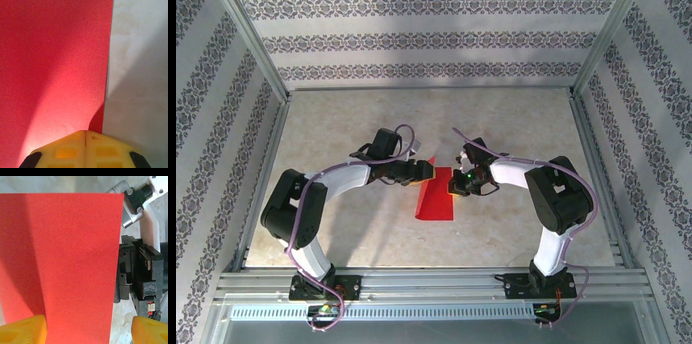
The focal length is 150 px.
From the wrist camera view, how far is the sheet @ (52, 252) from the fingertips?
The gap is 4.9 cm.

